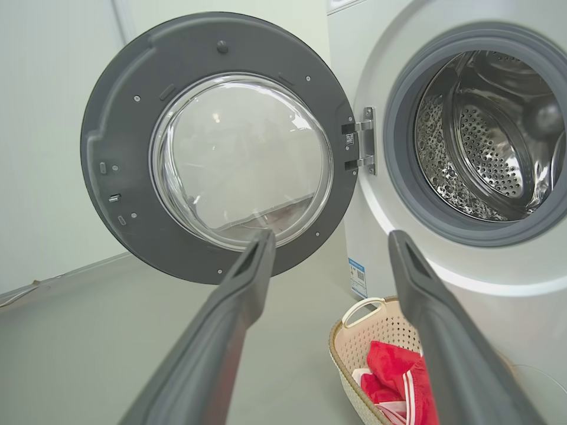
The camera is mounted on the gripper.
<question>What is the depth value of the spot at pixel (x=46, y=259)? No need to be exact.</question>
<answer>The z-distance from the camera to the spot at pixel (x=46, y=259) is 46 inches.</answer>
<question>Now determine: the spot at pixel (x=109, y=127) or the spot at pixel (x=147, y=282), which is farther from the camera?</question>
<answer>Of the spot at pixel (x=109, y=127) and the spot at pixel (x=147, y=282), the one sitting further away is the spot at pixel (x=147, y=282).</answer>
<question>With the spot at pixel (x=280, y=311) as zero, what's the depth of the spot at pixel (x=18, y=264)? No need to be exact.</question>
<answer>The additional distance from the camera to the spot at pixel (x=18, y=264), beyond the spot at pixel (x=280, y=311), is 9 inches.</answer>
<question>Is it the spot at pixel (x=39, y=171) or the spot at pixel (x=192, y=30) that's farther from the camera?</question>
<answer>Of the pair the spot at pixel (x=39, y=171) and the spot at pixel (x=192, y=30), the one farther out is the spot at pixel (x=39, y=171).</answer>
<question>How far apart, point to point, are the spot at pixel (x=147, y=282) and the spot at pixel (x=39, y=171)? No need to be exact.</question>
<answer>The direct distance between the spot at pixel (x=147, y=282) and the spot at pixel (x=39, y=171) works out to 21 inches.</answer>
